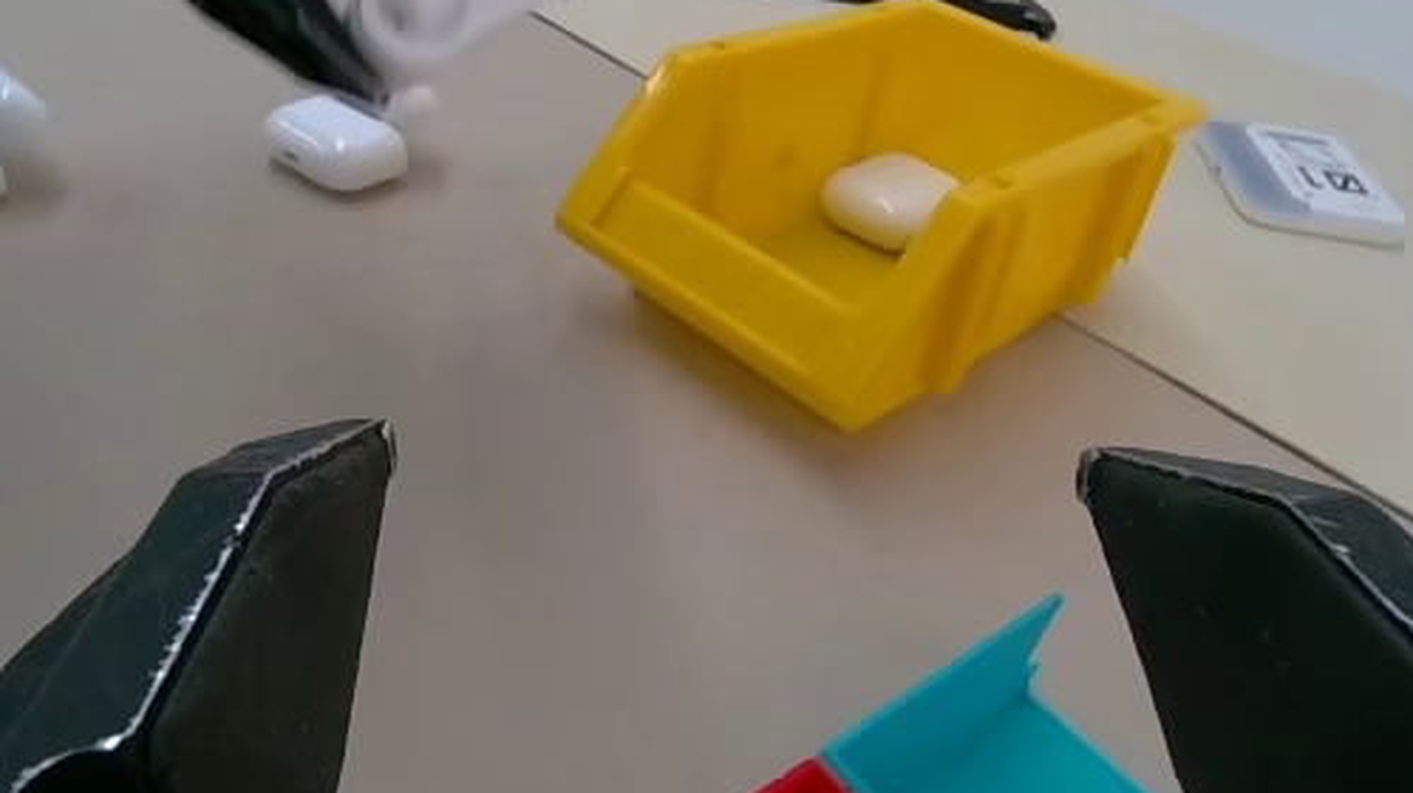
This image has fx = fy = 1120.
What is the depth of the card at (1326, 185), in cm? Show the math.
Actual span ≈ 8.0 cm
Edge pixels: (1210, 164), (1394, 198)
Span in pixels = √((1394 − 1210)² + (198 − 164)²) = 187 px
Depth = focal length × actual span ÷ span in pixels = 1120 × 8.0 ÷ 187 = 47.9 cm
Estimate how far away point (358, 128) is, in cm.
39.0
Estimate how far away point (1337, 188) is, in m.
0.50
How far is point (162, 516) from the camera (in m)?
0.07
